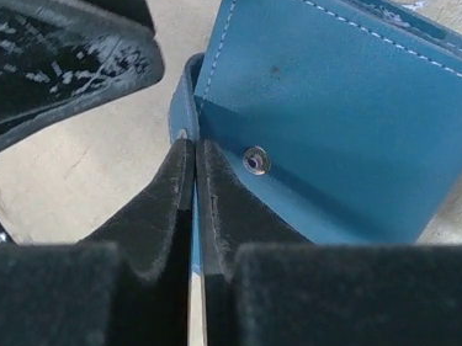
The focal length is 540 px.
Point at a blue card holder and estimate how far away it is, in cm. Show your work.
Position in the image: (349, 100)
Edges: (208, 49), (460, 174)
Span in pixels = √((460 − 208)² + (174 − 49)²) = 281 px
Physical span ≈ 7.1 cm
Depth = focal length × physical span ÷ span in pixels = 540 × 7.1 ÷ 281 = 13.6 cm
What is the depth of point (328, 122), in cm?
13.8
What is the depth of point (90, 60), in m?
0.112
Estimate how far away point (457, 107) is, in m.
0.124
